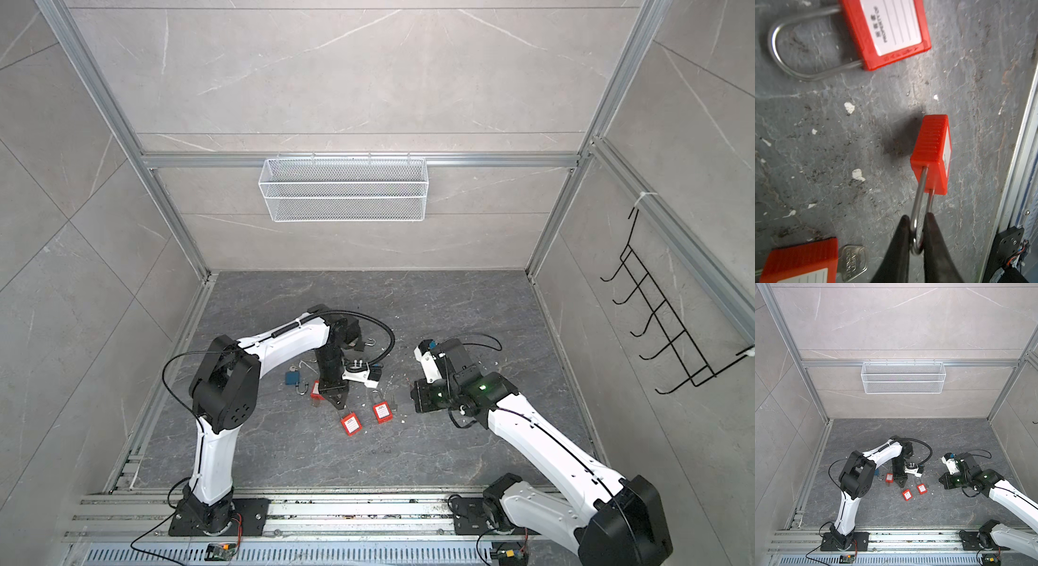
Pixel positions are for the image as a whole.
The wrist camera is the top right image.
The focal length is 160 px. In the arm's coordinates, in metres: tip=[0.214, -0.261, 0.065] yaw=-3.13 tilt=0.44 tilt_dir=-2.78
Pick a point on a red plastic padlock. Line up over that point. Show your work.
Red plastic padlock: at (932, 148)
Where the gripper would land: (890, 175)
Error right in the picture ≈ 0.018 m
Error up in the picture ≈ 0.037 m
Picture right, in the arm's axes = (cos(yaw), sin(yaw)) = (cos(-3.13), sin(-3.13)) = (-1.000, -0.012)
Picture up, in the arm's axes = (-sin(yaw), cos(yaw)) = (0.012, -1.000)
Move = error right × picture right + error up × picture up = 0.018 × (-1.000, -0.012) + 0.037 × (0.012, -1.000) = (-0.018, -0.037) m
Goal = tip + move = (0.214, -0.261) + (-0.018, -0.037) = (0.196, -0.298) m
Distance to move = √((-0.018)² + (-0.037)²) = 0.041 m
Lined up before moving (within 0.02 m)? 0.041 ≥ 0.02, so no
